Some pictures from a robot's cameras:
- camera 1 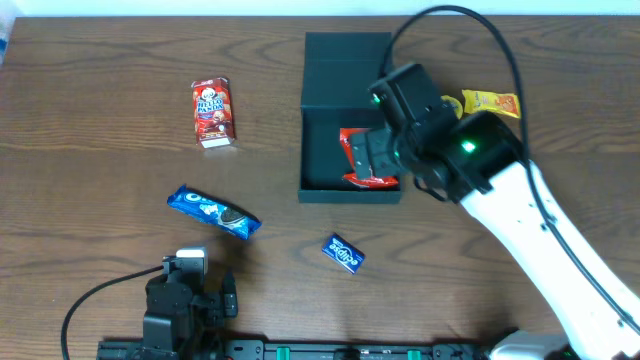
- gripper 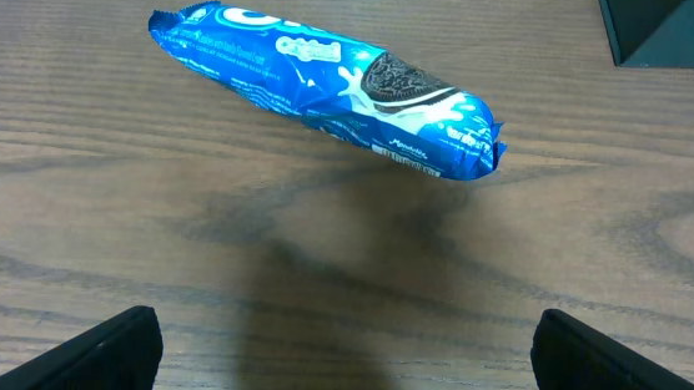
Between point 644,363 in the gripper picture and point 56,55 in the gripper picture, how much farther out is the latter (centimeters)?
17 cm
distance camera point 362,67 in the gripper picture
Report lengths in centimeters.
19 cm
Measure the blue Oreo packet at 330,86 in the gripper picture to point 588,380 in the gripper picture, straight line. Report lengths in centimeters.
15 cm
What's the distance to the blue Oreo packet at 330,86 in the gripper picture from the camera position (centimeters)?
19 cm
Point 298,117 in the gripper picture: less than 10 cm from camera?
No
